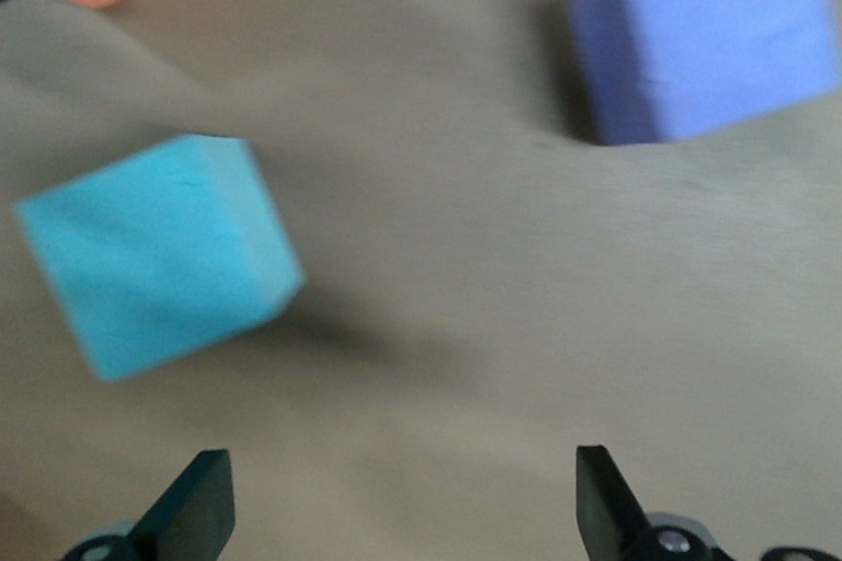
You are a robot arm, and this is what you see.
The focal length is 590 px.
In the picture from the camera on the wrist, what's the up/down difference between the blue block at (163, 251) and the gripper's direction line? (Unit: cm) Round it. Positive means up.
Answer: +5
Please say whether the blue block at (163, 251) lies to the right of the robot's hand. Write 1 for yes and 0 for no.
Answer: 0
Project the fingertip-to-blue block at (163, 251) vector onto the approach axis: how long is it? (Unit: cm) Round it.
Answer: 2
